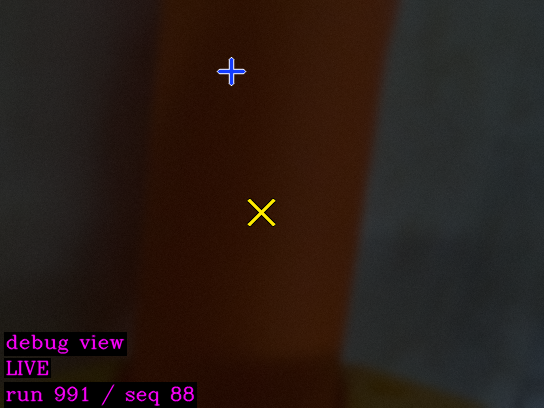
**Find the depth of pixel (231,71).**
approx. 6.6 cm

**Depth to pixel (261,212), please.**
approx. 6.8 cm

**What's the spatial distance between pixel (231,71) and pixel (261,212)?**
approx. 1.9 cm

